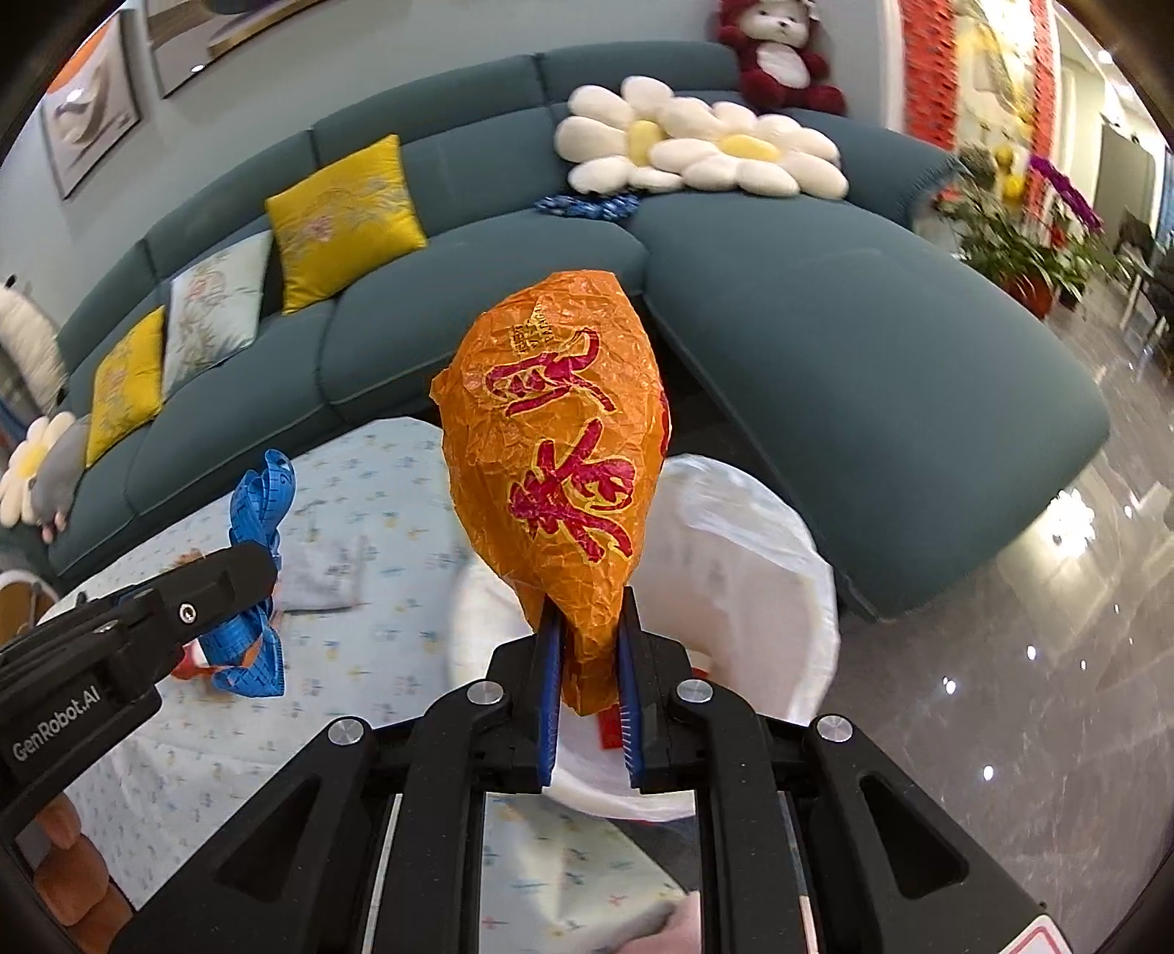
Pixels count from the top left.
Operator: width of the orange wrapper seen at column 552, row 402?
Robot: 59 millimetres.
